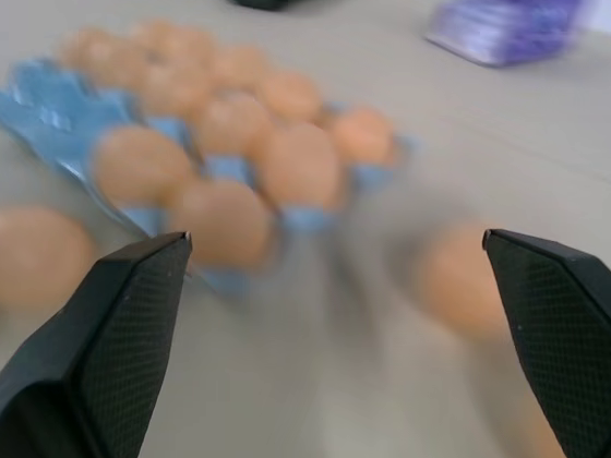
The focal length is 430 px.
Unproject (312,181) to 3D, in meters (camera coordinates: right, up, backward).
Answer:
(0.003, 0.022, -0.202)

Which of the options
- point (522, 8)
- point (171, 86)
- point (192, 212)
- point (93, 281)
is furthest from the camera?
point (522, 8)

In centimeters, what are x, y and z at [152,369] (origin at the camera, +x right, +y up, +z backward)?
(-2.7, -2.5, -7.7)

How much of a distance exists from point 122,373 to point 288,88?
21.2 cm

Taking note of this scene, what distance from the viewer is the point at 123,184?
0.613 feet

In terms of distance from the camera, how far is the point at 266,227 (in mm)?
177

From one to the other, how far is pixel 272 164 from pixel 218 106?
5.1cm

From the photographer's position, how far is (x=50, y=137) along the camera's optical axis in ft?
0.745

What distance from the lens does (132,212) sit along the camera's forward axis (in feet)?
0.618

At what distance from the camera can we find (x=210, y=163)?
0.210 m

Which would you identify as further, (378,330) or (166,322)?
(378,330)

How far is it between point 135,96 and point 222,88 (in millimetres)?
50

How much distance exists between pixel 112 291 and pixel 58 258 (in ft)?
0.389

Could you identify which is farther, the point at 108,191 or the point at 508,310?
the point at 108,191

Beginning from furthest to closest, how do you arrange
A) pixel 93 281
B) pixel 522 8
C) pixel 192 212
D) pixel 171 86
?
pixel 522 8, pixel 171 86, pixel 192 212, pixel 93 281

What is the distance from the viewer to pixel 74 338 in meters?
0.059

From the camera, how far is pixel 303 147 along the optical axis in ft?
0.672

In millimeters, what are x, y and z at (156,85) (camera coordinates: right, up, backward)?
(-84, 81, -243)

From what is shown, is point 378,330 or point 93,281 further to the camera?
point 378,330

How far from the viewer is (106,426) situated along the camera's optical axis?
6.2 cm

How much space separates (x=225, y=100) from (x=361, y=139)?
75 millimetres

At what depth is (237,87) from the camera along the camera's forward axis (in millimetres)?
271

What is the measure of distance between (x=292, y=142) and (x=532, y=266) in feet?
0.469
